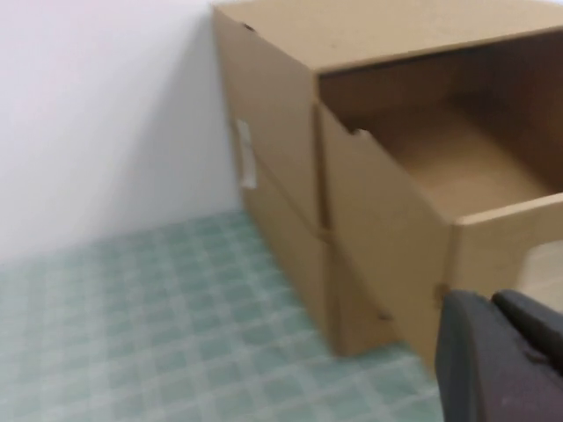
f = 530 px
The range from the camera to the surface at [106, 270] is 0.716 metres.
In terms of distance to the camera, between the surface at [176, 178] and the surface at [16, 81] the larger belongs to the surface at [176, 178].
The estimated distance from the surface at [121, 126] to the surface at [16, 81] is 0.122 metres.
The estimated depth of the surface at [166, 266] from the camera is 0.705 metres.
The scene depth at the surface at [154, 79] is 0.642 metres.
distance from the surface at [176, 178] to the surface at [106, 270] is roughly 0.155 metres
